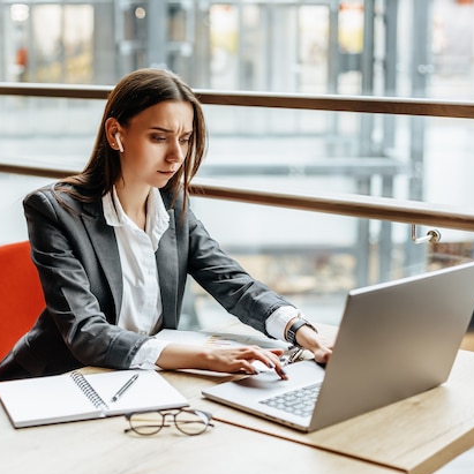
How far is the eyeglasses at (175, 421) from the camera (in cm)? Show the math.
Opposite edges: (126, 421), (212, 421)
True size across the line of sight: about 14.1 cm
Apparent size = 212 - 126 = 86 px
Focal length: about 990 px
Depth = focal length * true size / apparent size = 990 * 14.1 / 86 = 162.3 cm
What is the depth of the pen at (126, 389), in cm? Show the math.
Opposite edges: (138, 373), (111, 401)
True size across the line of sight: about 7.0 cm
Apparent size = sqrt((138 - 111)^2 + (401 - 373)^2) = 39 px
Depth = focal length * true size / apparent size = 990 * 7.0 / 39 = 177.7 cm
